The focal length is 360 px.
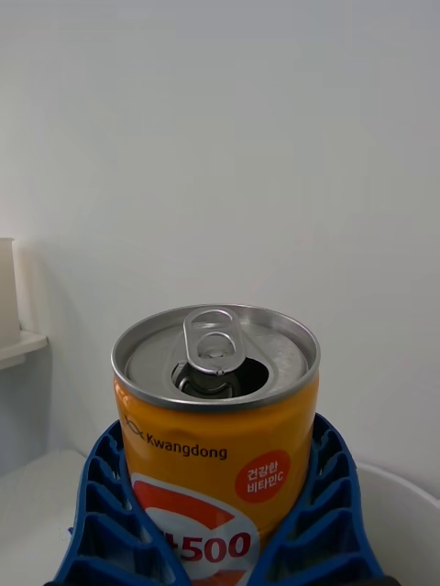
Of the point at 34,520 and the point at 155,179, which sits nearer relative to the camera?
the point at 155,179

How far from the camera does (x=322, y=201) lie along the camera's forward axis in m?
0.31

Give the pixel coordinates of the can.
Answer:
(217, 429)

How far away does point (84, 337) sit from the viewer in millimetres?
687

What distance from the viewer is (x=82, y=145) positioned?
0.56 m

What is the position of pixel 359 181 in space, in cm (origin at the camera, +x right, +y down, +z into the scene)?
(11.4, -9.1, 28.9)

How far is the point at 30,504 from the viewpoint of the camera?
2.157 feet

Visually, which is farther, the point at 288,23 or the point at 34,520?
the point at 34,520

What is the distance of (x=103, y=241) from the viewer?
578 mm

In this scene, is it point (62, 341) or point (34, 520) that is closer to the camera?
point (34, 520)

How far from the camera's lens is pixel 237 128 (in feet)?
1.18

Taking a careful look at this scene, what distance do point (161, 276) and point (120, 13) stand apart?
1.097ft

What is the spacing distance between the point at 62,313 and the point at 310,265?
1.874 feet

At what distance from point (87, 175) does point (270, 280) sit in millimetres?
378

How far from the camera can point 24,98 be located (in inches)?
26.51

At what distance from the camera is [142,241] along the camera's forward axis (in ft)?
1.65

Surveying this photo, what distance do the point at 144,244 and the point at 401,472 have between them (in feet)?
1.30

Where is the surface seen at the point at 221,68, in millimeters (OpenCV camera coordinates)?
(3, -228, 359)
